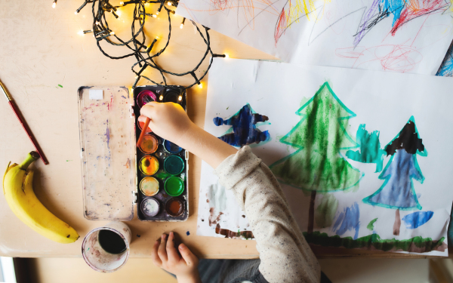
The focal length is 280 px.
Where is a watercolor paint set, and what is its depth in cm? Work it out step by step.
Position in the image: (129, 161)
Opposite edges: (108, 87), (150, 220)
Apparent span = √((150 − 108)² + (220 − 87)²) = 139 px
Actual span ≈ 23.1 cm
Depth = focal length × actual span / apparent span = 280 × 23.1 / 139 = 46.5 cm
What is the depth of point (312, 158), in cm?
47.4
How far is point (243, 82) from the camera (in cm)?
46.4
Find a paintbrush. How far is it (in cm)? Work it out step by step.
Position in the image: (143, 131)
Opposite edges: (137, 146), (148, 118)
Apparent span = √((148 − 137)² + (146 − 118)²) = 30 px
Actual span ≈ 4.7 cm
Depth = focal length × actual span / apparent span = 280 × 4.7 / 30 = 43.9 cm
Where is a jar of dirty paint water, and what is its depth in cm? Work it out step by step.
Position in the image: (107, 247)
Opposite edges: (89, 266), (127, 226)
Apparent span = √((127 − 89)² + (266 − 226)²) = 55 px
Actual span ≈ 9.0 cm
Depth = focal length × actual span / apparent span = 280 × 9.0 / 55 = 45.8 cm
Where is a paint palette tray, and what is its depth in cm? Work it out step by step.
Position in the image: (160, 163)
Opposite edges: (155, 86), (164, 220)
Apparent span = √((164 − 155)² + (220 − 86)²) = 134 px
Actual span ≈ 22.3 cm
Depth = focal length × actual span / apparent span = 280 × 22.3 / 134 = 46.6 cm
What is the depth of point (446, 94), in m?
0.466
